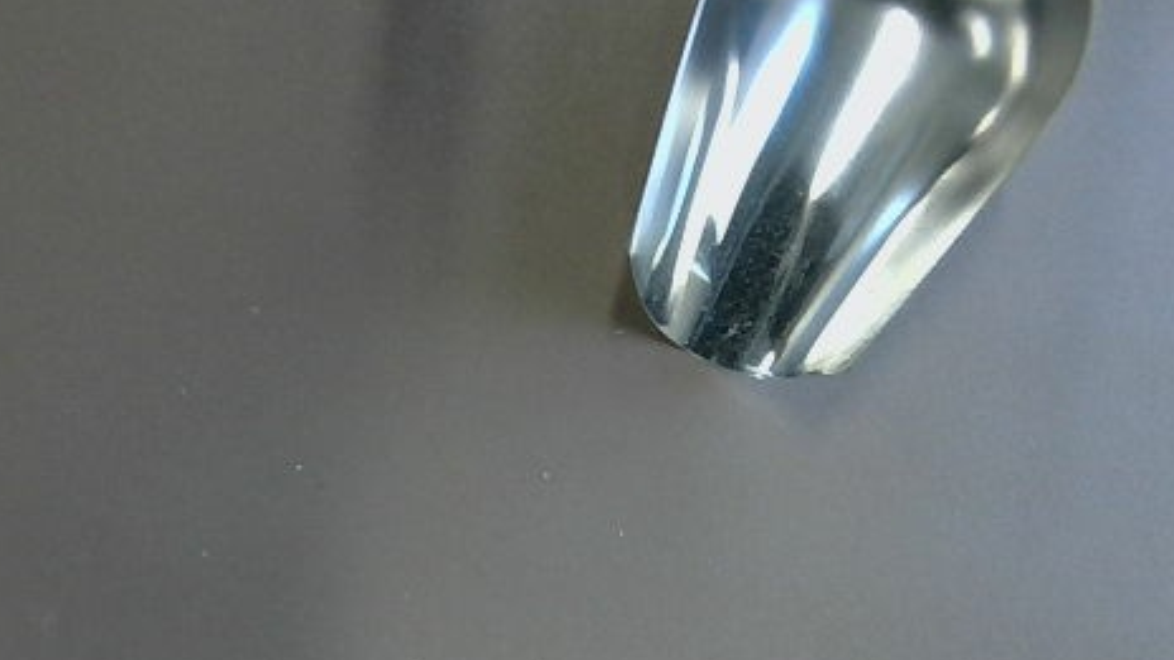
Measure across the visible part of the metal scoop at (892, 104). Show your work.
Physical size ≈ 9.3 cm
Edges: (692, 25), (1021, 156)
Size in the image = √((1021 − 692)² + (156 − 25)²) = 354 px
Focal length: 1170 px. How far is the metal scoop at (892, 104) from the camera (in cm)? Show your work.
Depth = focal length × physical size / size in the image = 1170 × 9.3 / 354 = 30.7 cm
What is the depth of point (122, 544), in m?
0.31
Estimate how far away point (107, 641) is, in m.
0.31
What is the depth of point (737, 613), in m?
0.33
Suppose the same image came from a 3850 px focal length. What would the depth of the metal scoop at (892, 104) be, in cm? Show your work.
Depth = focal length × physical size / size in the image = 3850 × 9.3 / 354 = 101.1 cm
